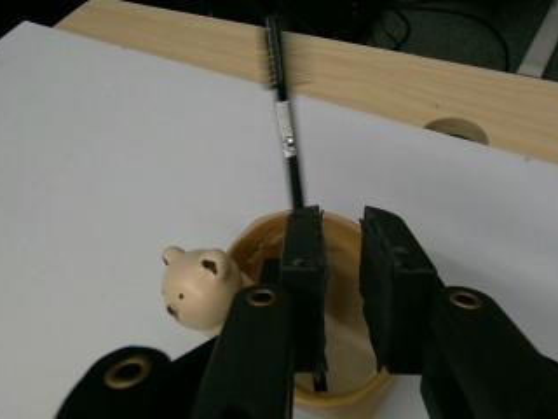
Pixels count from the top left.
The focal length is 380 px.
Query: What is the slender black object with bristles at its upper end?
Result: It appears to be a brush with a black handle.
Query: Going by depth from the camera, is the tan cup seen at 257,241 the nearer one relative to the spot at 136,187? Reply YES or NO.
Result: YES
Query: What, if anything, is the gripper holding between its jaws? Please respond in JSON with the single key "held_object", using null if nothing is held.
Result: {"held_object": null}
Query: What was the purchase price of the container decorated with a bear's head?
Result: The purchase price cannot be determined from the photograph.
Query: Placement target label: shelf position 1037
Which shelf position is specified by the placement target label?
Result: Shelf position 1037
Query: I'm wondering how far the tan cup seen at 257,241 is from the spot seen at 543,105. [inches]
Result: approximately 9.8 in
